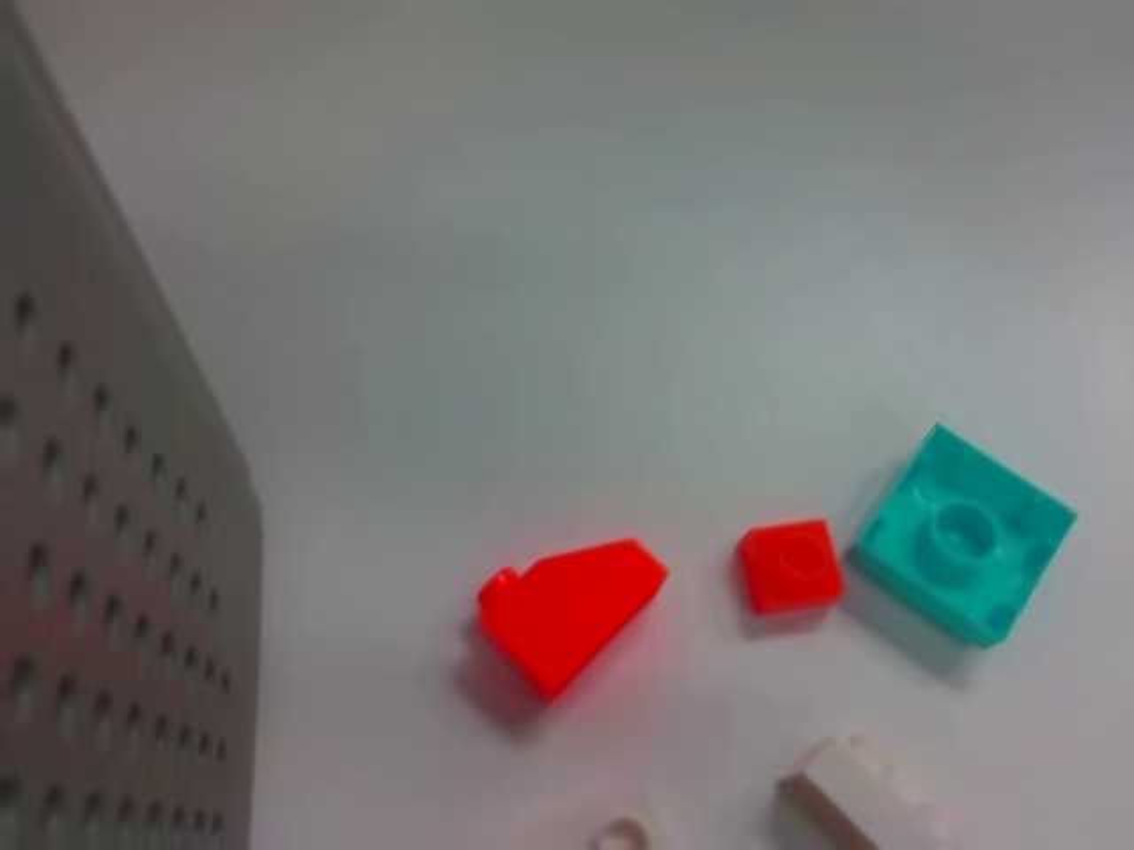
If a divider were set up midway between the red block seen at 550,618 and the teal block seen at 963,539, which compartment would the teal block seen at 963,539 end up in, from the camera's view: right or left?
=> right
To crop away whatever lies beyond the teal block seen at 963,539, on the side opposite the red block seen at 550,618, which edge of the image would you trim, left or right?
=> right
